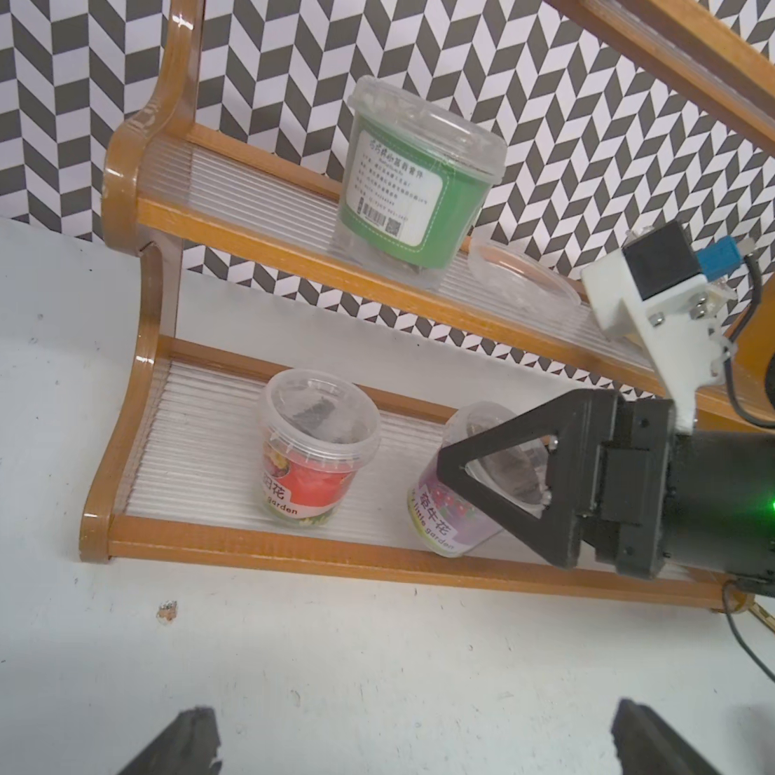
Prompt: How far is the round seed container near (x=424, y=162) from where the fingertips are?
A: 202 mm
B: 396 mm
Response: A

